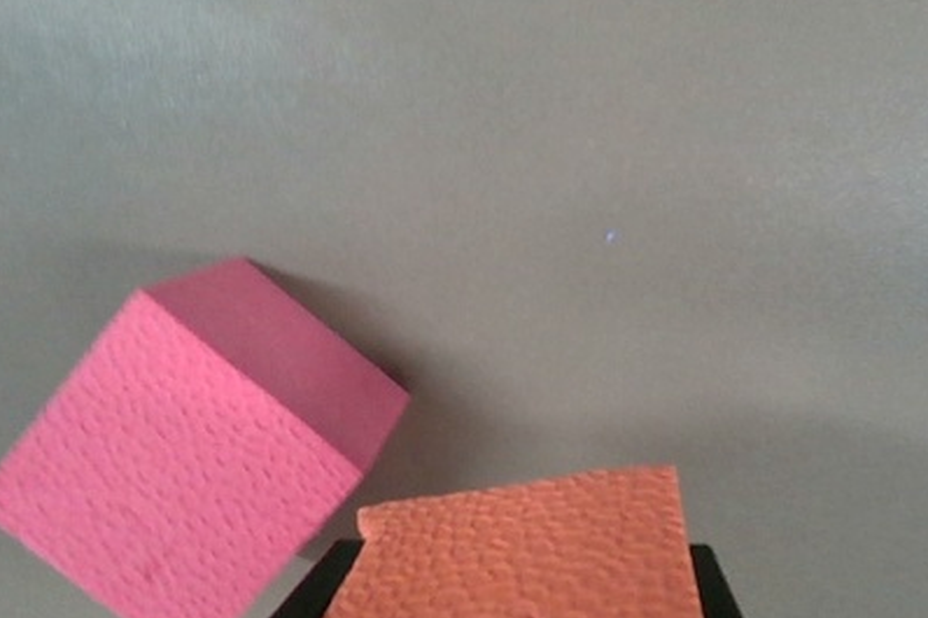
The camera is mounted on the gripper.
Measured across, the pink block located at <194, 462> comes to 59 mm.
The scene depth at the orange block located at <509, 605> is 120 mm.
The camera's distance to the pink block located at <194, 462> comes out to 187 mm.
